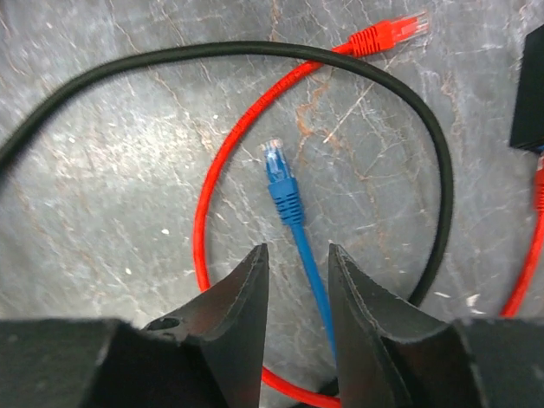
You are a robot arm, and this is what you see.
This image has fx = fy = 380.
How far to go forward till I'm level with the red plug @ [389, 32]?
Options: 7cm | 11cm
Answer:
11cm
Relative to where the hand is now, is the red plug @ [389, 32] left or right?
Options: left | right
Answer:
right
